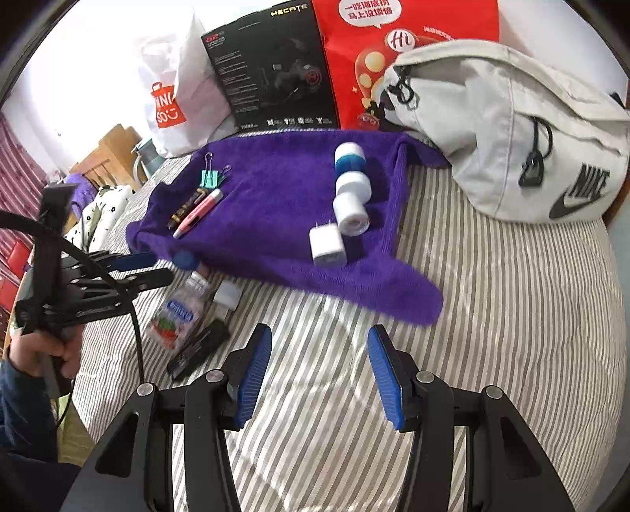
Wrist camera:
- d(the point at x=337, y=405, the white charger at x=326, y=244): 128 mm
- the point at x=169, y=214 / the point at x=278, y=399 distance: 300 mm
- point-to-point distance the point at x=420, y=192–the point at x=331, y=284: 159 mm
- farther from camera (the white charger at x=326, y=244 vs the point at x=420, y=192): The point at x=420, y=192
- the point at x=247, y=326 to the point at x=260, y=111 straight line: 372 mm
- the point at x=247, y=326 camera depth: 208 mm
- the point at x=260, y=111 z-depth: 364 mm
